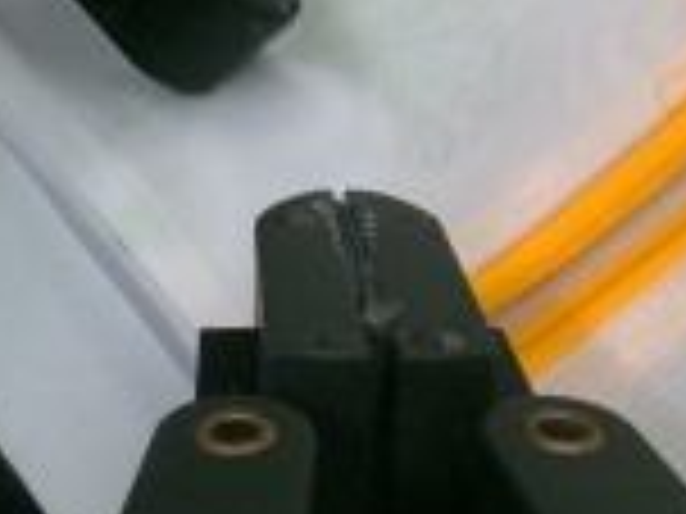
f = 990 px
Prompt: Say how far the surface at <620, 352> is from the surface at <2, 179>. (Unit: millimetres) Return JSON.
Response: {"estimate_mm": 94}

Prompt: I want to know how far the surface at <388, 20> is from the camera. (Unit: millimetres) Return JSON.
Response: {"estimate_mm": 158}

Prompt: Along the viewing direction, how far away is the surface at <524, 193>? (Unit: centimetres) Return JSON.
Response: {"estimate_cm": 14.2}

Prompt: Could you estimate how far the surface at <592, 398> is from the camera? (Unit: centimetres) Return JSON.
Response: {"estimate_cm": 12.5}

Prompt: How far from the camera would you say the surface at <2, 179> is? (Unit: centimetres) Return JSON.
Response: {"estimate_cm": 15.0}

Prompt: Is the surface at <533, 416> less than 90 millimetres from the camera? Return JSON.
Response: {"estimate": true}

